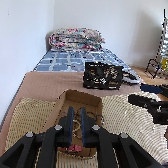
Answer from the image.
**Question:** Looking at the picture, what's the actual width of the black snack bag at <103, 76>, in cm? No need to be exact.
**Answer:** 15 cm wide.

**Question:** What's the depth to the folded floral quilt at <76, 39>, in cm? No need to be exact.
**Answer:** 108 cm.

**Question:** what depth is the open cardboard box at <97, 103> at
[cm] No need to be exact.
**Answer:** 40 cm from the camera.

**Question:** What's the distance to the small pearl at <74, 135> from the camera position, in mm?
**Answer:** It's about 294 mm away.

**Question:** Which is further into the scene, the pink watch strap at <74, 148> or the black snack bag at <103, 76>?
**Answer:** The more distant is the black snack bag.

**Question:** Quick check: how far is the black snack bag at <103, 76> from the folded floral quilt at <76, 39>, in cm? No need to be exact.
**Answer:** Approximately 80 cm.

